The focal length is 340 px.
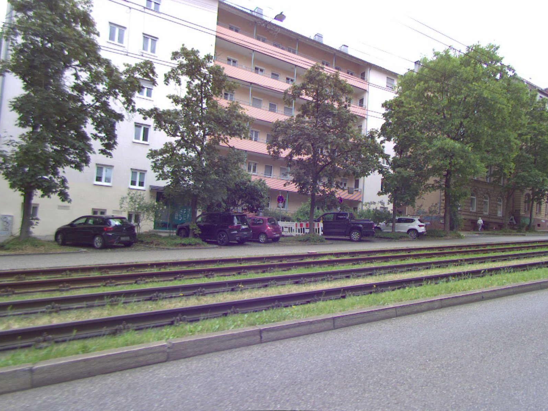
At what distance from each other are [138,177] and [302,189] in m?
10.4

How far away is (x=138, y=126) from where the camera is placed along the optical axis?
21406 millimetres

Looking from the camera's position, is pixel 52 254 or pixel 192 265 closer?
pixel 192 265

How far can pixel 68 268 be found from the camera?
25.6 feet

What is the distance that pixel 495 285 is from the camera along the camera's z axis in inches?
243

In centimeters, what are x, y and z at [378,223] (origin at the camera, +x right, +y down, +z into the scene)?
(804, 137, 2579)

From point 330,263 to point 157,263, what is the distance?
4.68m

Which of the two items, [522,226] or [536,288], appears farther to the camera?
[522,226]

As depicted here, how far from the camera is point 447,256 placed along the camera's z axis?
37.4ft

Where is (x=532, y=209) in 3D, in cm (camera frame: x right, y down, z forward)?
(3611, 55, 4614)

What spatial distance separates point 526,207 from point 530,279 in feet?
155

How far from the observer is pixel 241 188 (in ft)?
78.7

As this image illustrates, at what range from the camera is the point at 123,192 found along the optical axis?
55.6 ft

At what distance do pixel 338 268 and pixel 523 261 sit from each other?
7.19m

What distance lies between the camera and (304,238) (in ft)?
65.6

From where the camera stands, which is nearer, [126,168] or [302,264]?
[302,264]

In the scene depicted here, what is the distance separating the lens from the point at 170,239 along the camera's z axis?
16.2 metres

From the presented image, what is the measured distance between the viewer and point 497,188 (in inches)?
1612

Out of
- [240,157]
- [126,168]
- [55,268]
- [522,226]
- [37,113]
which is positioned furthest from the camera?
[522,226]

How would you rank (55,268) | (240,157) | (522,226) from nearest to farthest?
1. (55,268)
2. (240,157)
3. (522,226)

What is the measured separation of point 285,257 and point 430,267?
425cm

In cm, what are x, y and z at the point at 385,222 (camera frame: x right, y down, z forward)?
(852, 123, 2557)

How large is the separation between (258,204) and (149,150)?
846 centimetres
